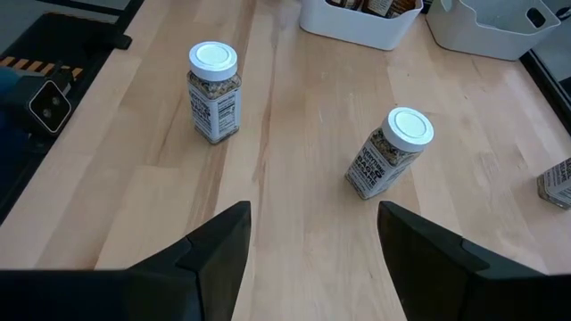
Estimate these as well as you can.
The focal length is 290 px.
Question: What's the end-to-end length of the jar located at (212, 78)? Measure in cm.
Answer: Probably 11cm.

Question: Would a 10cm slot accommodate the jar located at (212, 78) widthwise? Answer yes or no.
Answer: yes

